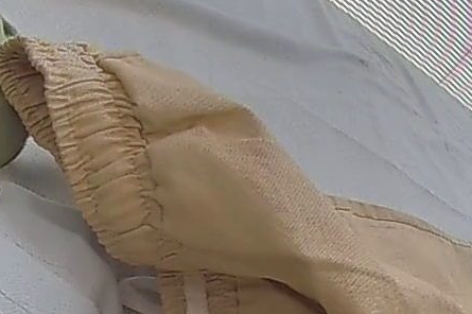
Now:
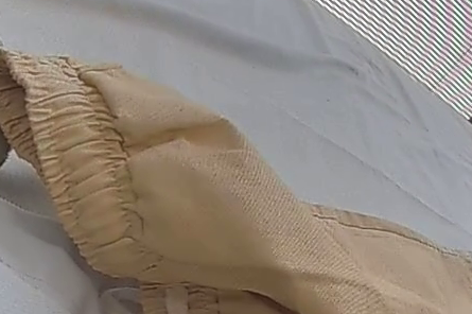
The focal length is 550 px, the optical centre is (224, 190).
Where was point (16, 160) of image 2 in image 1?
[34, 148]
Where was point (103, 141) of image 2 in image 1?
[122, 128]
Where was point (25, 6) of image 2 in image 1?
out of view
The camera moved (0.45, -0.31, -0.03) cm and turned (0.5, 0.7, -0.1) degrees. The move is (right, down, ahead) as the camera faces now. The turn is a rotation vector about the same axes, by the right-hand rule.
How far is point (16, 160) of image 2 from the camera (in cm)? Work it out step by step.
In image 1: (34, 148)
Lens distortion: too large to triangulate
Depth by eye ≈ 24.0 cm
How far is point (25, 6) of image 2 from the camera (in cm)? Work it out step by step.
In image 1: out of view, so can't triangulate
Depth by eye ≈ 34.1 cm
